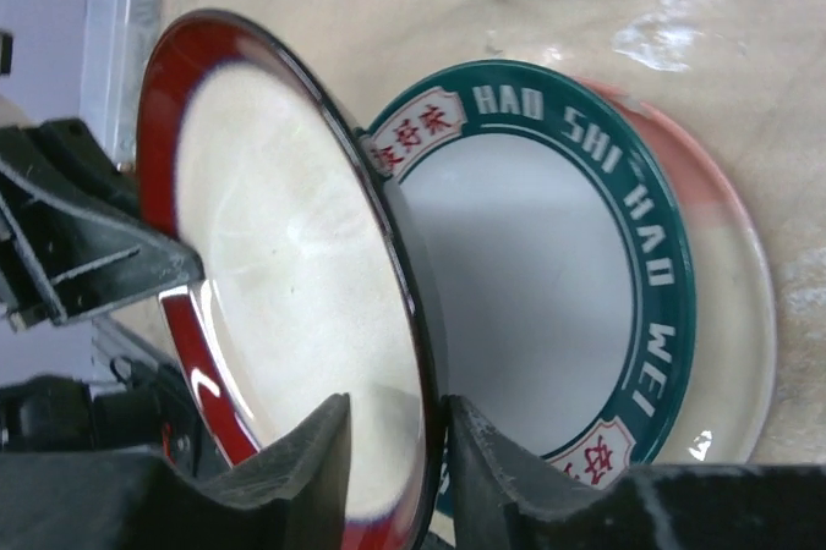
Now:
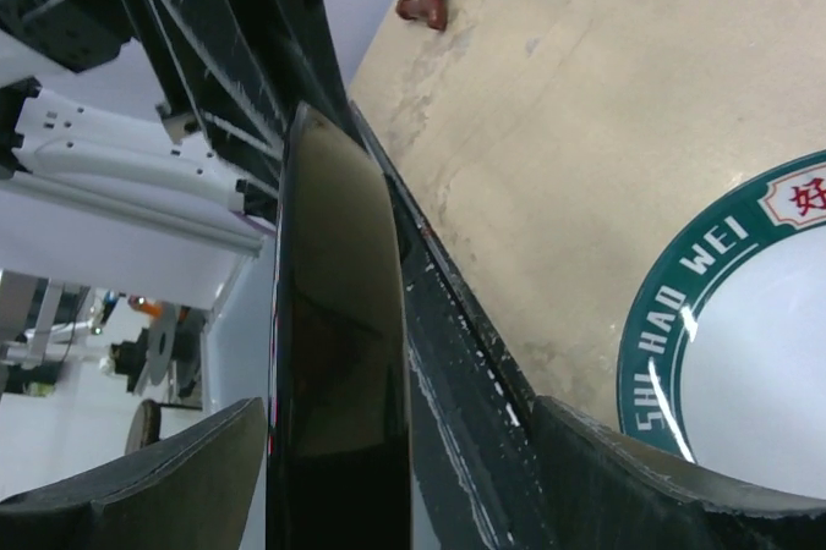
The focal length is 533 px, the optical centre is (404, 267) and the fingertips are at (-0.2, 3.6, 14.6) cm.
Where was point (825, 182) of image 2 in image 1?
[411, 122]
